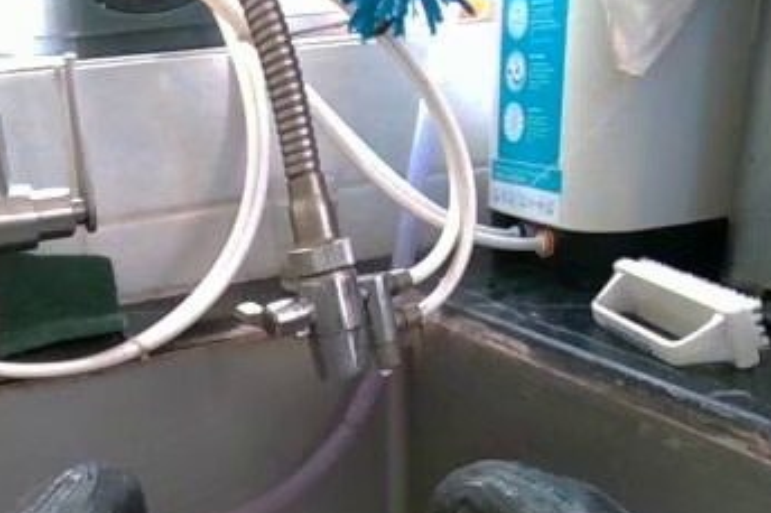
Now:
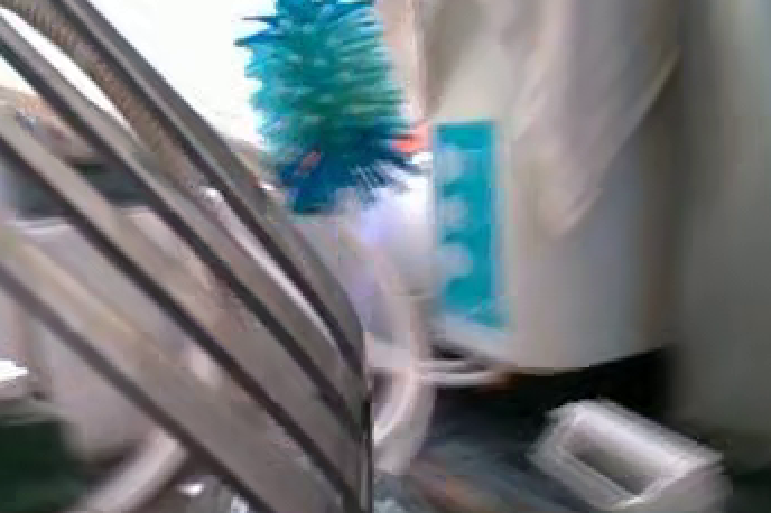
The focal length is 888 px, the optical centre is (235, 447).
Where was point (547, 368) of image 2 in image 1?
[599, 231]
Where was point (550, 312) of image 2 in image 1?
[607, 172]
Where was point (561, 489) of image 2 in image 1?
[604, 335]
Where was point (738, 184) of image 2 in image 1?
out of view
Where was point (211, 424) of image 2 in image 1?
moved
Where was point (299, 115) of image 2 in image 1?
out of view
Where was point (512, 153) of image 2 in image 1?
out of view
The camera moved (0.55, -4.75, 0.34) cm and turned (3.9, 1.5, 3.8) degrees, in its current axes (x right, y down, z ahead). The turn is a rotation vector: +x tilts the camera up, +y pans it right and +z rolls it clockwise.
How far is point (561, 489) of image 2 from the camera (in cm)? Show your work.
In image 1: (604, 335)
Lens distortion: small
With the camera's turn undone = (604, 335) rotated by (-3.9, -1.5, -3.8) degrees = (568, 374)
Parallax in y = 374 − 489 = -115 px
Pixels from centre = 374 − 447 = -73 px
Depth = (focal length × move down − pixels from centre × move ahead) / parallax = (888 × (-4.75) − (-73) × 0.34) / (-115) = (-4218 − (-24.82)) / (-115) = -4193.18 / (-115) = 36.5 cm
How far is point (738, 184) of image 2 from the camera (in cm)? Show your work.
In image 1: out of view, so can't triangulate
Depth by eye ≈ 34.3 cm
